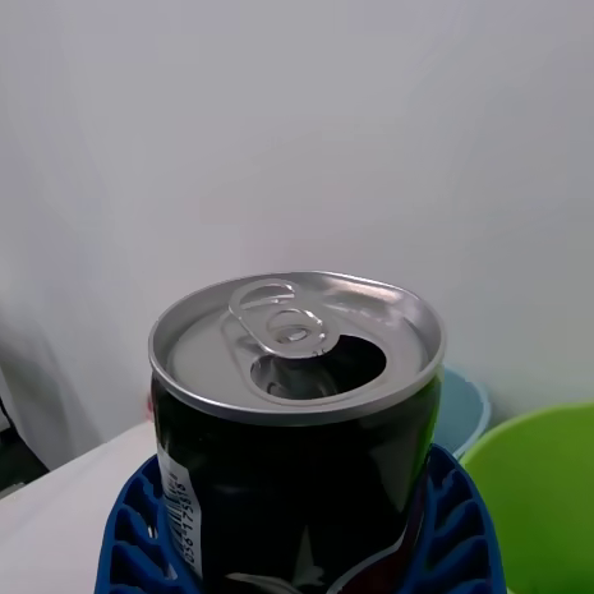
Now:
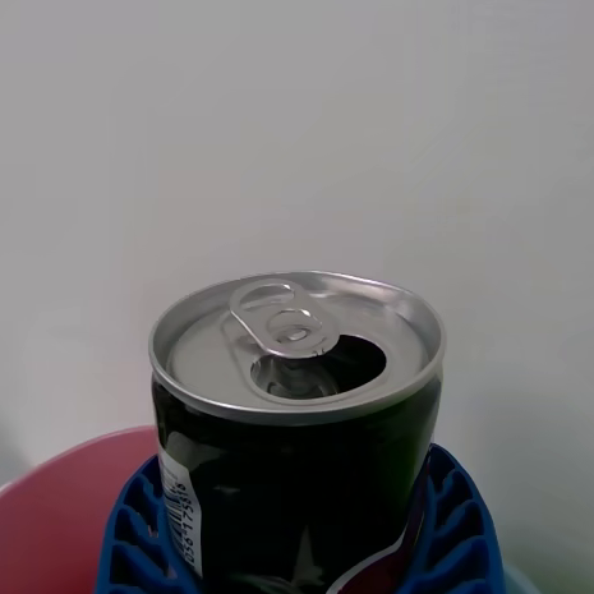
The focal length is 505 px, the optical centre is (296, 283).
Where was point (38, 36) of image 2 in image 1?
[216, 99]
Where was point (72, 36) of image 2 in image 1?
[236, 99]
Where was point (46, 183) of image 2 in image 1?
[209, 186]
